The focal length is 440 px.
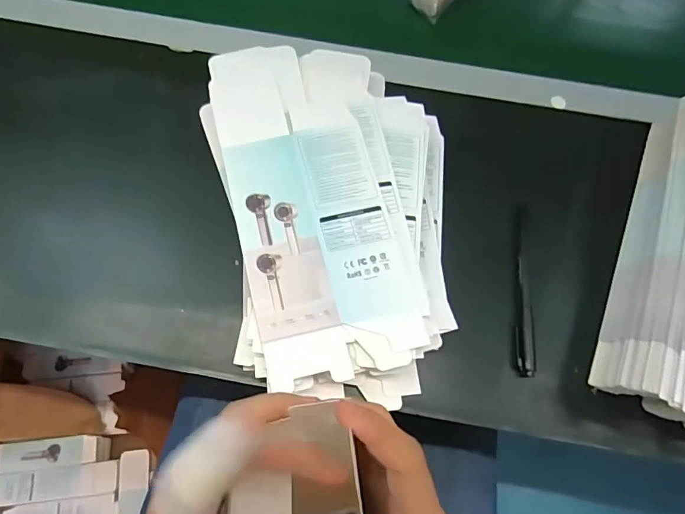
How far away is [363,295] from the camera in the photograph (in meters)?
0.326

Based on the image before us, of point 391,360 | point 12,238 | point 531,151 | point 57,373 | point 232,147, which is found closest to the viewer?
point 391,360

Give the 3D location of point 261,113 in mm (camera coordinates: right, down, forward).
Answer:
(-69, -120, 369)

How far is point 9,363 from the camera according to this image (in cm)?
88.7

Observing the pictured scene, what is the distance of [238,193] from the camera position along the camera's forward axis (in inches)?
13.43

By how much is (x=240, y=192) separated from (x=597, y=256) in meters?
0.314

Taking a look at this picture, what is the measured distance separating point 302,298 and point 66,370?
34.83 inches

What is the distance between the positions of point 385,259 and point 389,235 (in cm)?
1.9

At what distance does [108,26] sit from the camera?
23.03 inches

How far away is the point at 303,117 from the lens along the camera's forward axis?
371 mm

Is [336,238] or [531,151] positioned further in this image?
[531,151]

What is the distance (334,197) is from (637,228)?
0.265 metres

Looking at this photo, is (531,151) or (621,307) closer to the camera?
(621,307)

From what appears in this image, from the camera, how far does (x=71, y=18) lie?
55.8 centimetres

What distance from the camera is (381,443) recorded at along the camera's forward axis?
7.11 inches

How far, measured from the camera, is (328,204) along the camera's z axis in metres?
0.345

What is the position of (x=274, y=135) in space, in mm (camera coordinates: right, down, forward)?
(-57, -100, 363)

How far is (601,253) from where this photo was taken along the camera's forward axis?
414 mm

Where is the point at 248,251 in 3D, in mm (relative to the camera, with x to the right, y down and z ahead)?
(-71, -4, 327)

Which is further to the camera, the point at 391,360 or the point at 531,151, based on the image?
the point at 531,151

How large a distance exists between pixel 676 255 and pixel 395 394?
0.230 meters

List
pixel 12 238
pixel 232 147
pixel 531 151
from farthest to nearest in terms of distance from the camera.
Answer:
pixel 12 238 > pixel 531 151 > pixel 232 147

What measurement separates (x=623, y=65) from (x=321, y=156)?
0.856 metres
